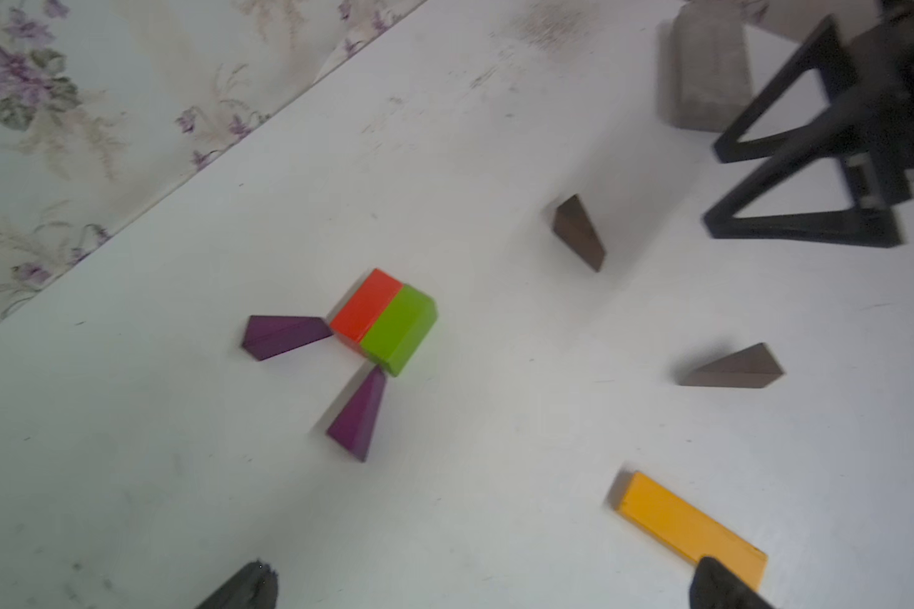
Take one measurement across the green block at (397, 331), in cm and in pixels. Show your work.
True size ≈ 6.2 cm
Endpoints: (376, 362), (424, 294)
Size in pixels = √((424 - 376)² + (362 - 294)²) = 83 px
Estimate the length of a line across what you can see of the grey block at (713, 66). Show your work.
True size ≈ 7.1 cm
Endpoints: (675, 68), (747, 66)
Size in pixels = √((747 - 675)² + (68 - 66)²) = 72 px
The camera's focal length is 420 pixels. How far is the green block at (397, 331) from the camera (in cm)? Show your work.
Depth = focal length · true size / size in pixels = 420 · 6.2 / 83 = 31.4 cm
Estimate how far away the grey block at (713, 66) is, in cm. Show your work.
Depth = focal length · true size / size in pixels = 420 · 7.1 / 72 = 41.4 cm
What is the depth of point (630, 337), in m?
0.348
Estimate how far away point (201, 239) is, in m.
0.399
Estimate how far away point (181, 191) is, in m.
0.426
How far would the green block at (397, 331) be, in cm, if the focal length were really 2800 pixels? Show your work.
Depth = focal length · true size / size in pixels = 2800 · 6.2 / 83 = 209.2 cm
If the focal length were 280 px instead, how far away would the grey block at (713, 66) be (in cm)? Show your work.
Depth = focal length · true size / size in pixels = 280 · 7.1 / 72 = 27.6 cm
